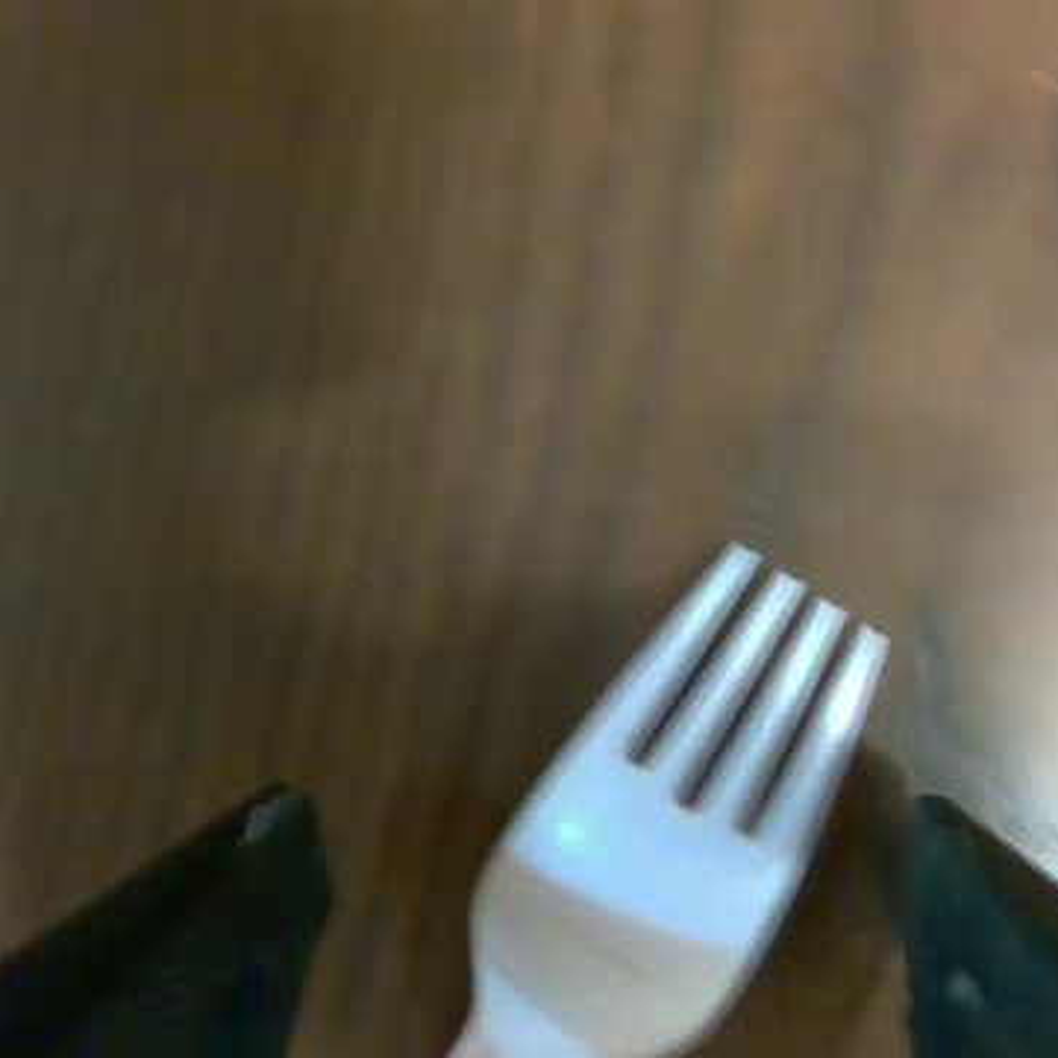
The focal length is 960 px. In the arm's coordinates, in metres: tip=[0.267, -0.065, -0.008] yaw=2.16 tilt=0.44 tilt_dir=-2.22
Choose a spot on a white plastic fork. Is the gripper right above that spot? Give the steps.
White plastic fork: at (680, 780)
Spot straight below the gripper: (604, 859)
Gap right in the picture ≈ 0.008 m
Gap up in the picture ≈ 0.009 m
Picture right, in the arm's axes = (cos(yaw), sin(yaw)) = (cos(2.16), sin(2.16)) = (-0.556, 0.831)
Picture up, in the arm's axes = (-sin(yaw), cos(yaw)) = (-0.831, -0.556)
Move = gap right × picture right + gap up × picture up = 0.008 × (-0.556, 0.831) + 0.009 × (-0.831, -0.556) = (-0.012, 0.002) m
Goal = tip + move = (0.267, -0.065) + (-0.012, 0.002) = (0.255, -0.063) m
Distance to move = √((-0.012)² + 0.002²) = 0.012 m
Lined up (within 0.02 m)? 0.012 < 0.02, so yes
